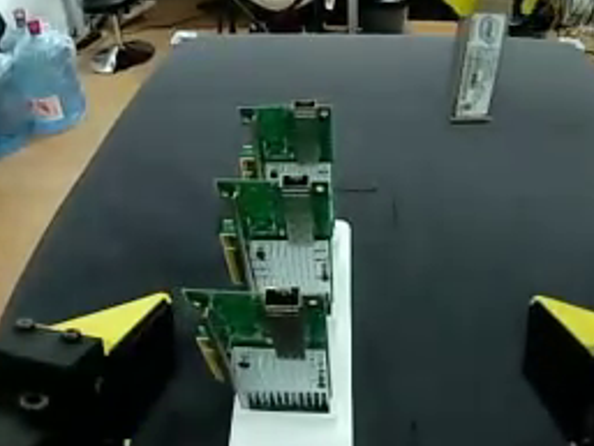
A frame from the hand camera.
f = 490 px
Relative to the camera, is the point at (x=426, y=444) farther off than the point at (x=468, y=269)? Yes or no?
No
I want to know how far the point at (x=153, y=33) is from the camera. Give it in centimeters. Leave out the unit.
263.9
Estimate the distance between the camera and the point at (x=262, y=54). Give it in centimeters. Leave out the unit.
70.7
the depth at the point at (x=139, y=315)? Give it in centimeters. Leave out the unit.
10.0
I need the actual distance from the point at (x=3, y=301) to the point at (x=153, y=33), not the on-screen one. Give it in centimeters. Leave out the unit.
191.7
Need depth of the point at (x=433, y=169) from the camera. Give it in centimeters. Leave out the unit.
49.0
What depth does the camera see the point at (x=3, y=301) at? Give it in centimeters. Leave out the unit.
129.5
